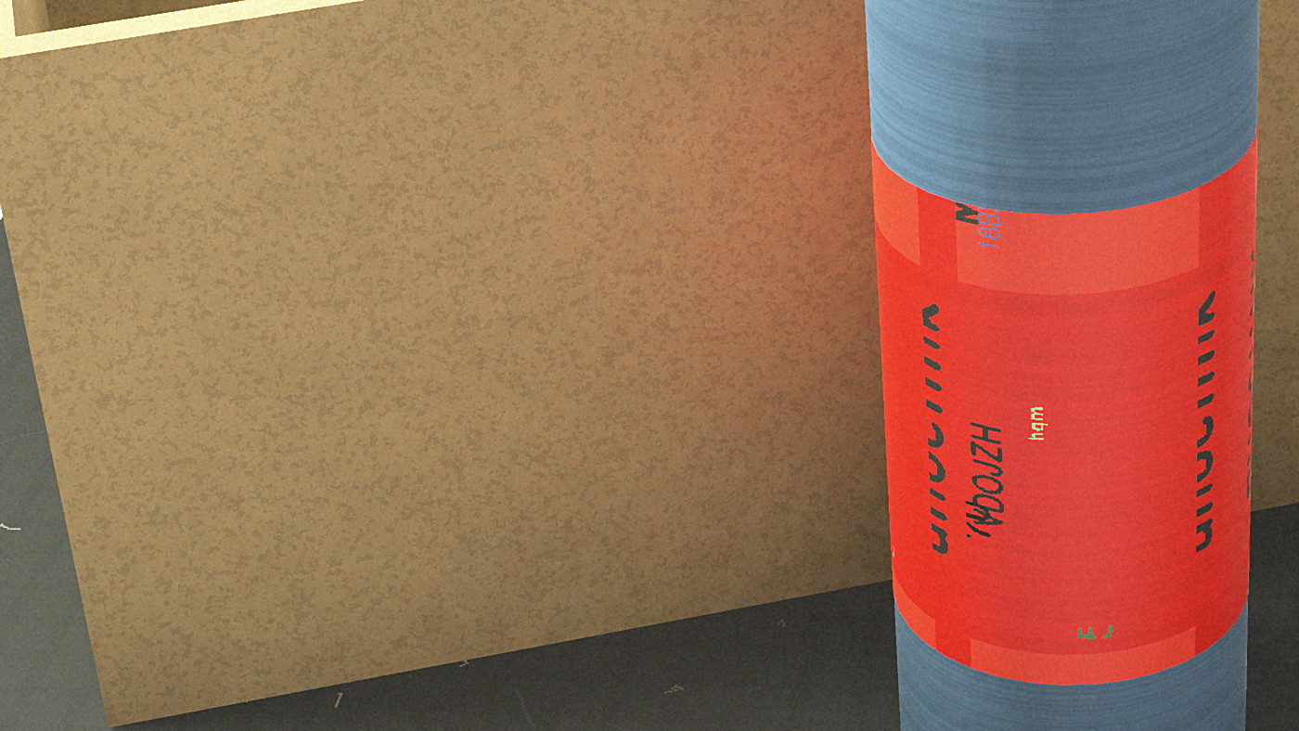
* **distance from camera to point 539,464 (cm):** 72.9
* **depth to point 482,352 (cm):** 71.2
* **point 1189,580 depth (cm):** 65.3
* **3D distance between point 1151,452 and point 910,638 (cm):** 7.8
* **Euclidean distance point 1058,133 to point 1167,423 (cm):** 7.1
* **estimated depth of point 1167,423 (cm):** 63.0
